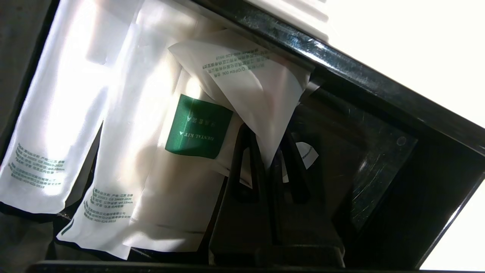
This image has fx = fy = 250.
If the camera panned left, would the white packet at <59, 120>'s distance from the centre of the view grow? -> no
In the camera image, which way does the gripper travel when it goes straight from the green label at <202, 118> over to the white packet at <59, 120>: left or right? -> left
